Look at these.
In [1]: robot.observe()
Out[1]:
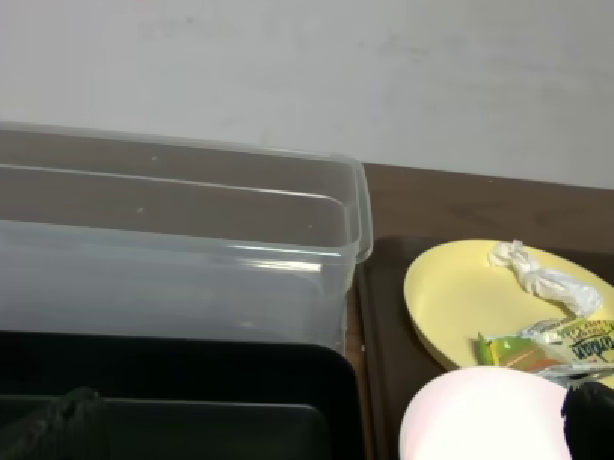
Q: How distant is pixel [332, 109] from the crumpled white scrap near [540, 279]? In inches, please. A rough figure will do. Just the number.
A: 12
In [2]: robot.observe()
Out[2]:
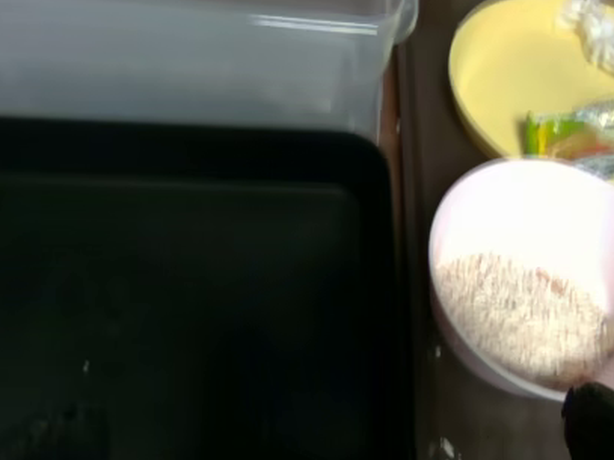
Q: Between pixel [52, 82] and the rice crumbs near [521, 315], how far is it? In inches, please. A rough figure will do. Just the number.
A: 11
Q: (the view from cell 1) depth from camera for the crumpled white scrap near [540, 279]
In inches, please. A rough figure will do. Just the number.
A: 16
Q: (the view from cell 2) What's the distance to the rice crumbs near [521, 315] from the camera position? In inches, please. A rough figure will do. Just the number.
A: 9
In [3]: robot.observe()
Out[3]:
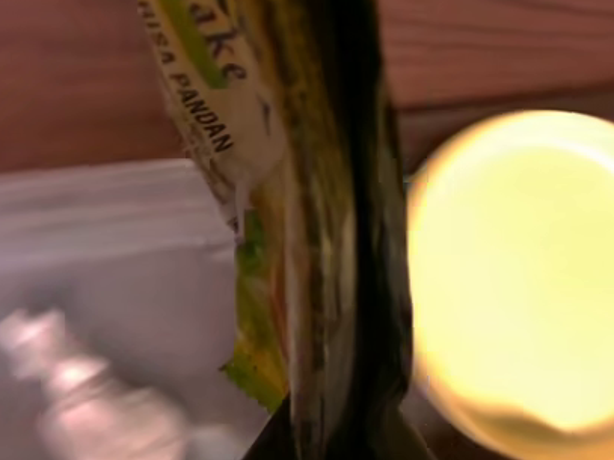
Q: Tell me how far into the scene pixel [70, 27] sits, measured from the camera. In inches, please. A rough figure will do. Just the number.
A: 11
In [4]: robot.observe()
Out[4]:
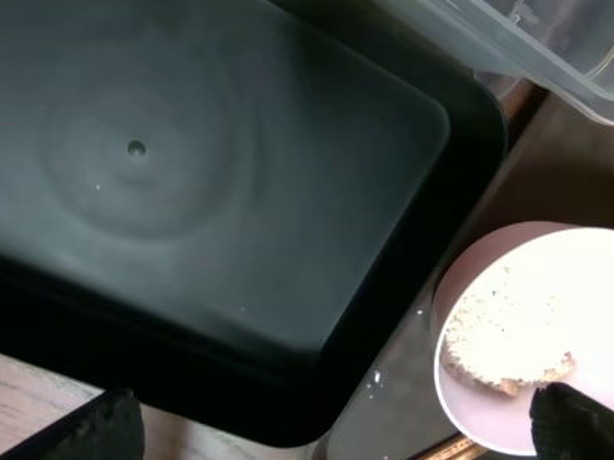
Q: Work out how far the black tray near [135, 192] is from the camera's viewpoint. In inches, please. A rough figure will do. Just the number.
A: 9
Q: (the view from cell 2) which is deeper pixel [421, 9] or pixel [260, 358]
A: pixel [421, 9]
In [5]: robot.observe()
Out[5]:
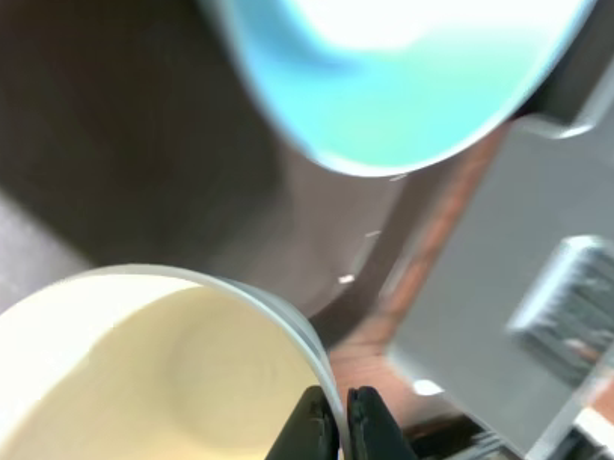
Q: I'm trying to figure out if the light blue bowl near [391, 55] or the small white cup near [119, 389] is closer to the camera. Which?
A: small white cup
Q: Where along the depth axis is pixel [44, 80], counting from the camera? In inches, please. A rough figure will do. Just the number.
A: 5
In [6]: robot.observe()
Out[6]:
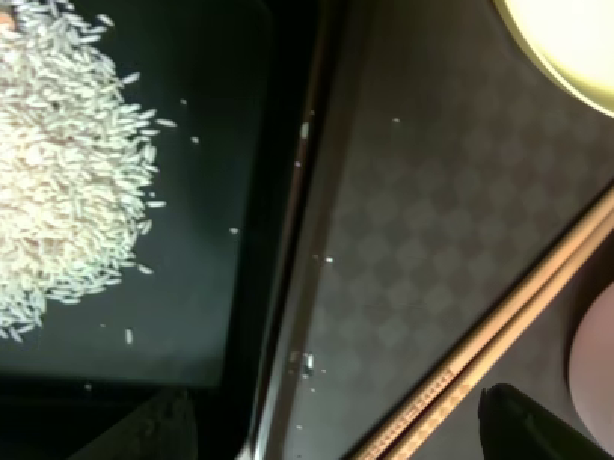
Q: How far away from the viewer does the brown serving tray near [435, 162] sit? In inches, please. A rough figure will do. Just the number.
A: 8
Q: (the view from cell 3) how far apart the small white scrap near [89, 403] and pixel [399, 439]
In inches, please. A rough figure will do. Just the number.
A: 8
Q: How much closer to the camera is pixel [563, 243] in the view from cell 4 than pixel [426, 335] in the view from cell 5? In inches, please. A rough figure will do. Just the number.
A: 2
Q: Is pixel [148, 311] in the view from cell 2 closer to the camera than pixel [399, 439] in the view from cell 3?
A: no
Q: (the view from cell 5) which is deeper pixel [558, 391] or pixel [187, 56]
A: pixel [558, 391]
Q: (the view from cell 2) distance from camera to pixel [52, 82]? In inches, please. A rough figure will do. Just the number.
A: 10
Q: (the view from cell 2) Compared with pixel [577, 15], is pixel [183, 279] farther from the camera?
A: no
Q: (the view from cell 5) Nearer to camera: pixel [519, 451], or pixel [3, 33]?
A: pixel [3, 33]
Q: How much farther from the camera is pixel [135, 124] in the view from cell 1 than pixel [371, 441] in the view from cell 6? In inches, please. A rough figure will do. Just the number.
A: 15
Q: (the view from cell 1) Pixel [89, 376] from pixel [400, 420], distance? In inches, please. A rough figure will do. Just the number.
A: 7
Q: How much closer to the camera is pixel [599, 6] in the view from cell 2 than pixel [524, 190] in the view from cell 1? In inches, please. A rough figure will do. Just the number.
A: 10
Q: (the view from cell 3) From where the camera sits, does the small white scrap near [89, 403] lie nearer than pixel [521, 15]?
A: yes
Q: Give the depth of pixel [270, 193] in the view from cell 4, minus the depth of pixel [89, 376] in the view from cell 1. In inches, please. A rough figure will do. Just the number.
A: -2
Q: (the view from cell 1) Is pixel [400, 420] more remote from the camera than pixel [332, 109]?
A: no
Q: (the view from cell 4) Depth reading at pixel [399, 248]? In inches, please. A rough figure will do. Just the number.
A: 9
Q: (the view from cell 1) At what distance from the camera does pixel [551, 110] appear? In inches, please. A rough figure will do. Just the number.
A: 23
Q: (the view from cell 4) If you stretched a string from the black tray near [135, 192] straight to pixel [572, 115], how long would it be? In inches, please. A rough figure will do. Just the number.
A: 8
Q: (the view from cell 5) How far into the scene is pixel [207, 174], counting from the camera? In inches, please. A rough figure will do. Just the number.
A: 6
